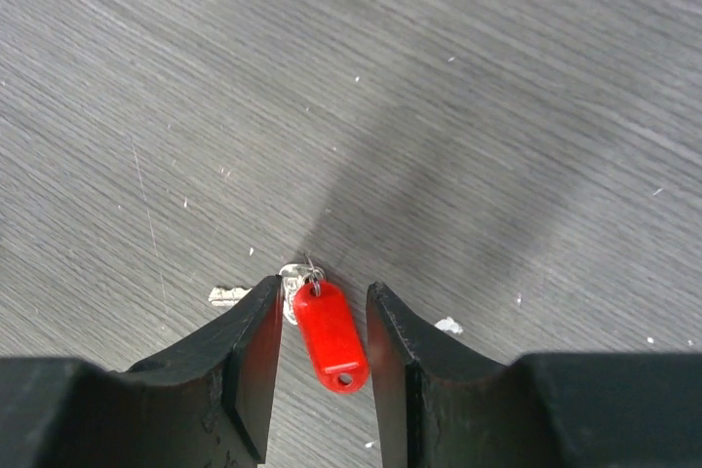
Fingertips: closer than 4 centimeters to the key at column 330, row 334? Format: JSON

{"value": true}

